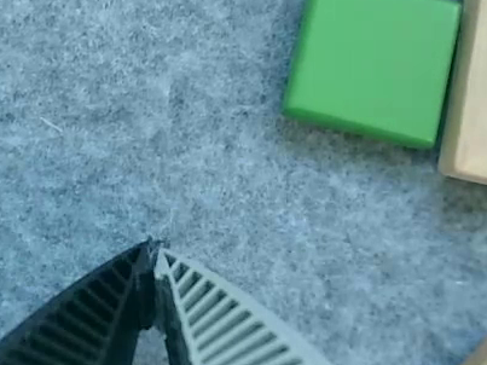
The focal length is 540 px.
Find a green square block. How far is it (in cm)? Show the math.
Location: (375, 48)
Opposite edges: (297, 41), (448, 77)
Apparent size = √((448 − 297)² + (77 − 41)²) = 155 px
Physical size ≈ 3.5 cm
Depth = focal length × physical size ÷ apparent size = 540 × 3.5 ÷ 155 = 12.2 cm
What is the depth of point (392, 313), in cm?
13.0
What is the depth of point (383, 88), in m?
0.12
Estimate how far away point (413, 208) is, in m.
0.13
